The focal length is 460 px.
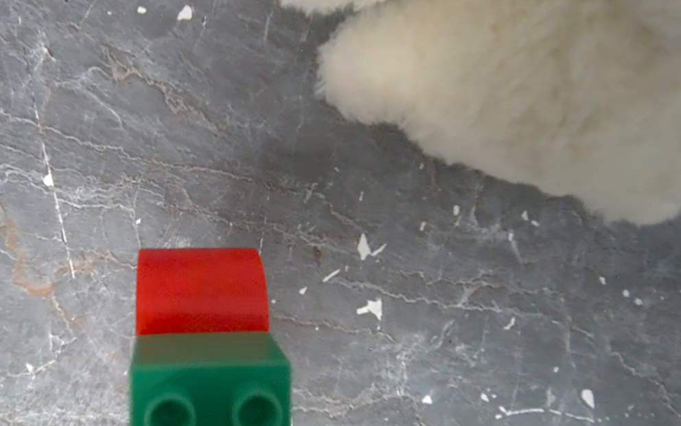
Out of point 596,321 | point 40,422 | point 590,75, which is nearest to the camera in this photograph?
point 590,75

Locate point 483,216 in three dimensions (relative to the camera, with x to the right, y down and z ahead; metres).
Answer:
(0.056, 0.002, 0.216)

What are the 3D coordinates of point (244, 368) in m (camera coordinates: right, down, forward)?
(-0.018, 0.027, 0.085)

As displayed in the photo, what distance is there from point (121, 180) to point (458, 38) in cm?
12.1

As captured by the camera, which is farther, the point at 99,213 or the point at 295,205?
the point at 295,205

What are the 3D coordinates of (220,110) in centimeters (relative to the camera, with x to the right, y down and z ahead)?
(-4.6, -3.6, 17.1)

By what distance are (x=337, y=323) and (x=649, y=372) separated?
0.151 m

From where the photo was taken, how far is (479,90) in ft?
0.502

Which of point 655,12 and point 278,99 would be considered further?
point 278,99

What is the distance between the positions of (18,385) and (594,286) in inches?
9.68

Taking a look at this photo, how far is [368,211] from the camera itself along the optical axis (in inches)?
7.74

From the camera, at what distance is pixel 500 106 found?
0.495ft

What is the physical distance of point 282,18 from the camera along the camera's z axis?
0.582 feet

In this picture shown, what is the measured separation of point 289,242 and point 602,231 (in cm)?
14.0

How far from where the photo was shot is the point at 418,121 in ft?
0.551

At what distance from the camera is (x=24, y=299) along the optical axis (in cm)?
14.9

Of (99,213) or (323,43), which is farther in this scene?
(323,43)

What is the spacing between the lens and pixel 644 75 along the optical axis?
0.393ft

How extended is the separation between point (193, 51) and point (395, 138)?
86 millimetres

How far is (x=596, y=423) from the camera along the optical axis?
0.246 metres

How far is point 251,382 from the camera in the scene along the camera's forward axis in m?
0.085

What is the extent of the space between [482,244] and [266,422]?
15.1 centimetres

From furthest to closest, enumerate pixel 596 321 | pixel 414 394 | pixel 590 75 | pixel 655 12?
pixel 596 321 > pixel 414 394 > pixel 590 75 > pixel 655 12
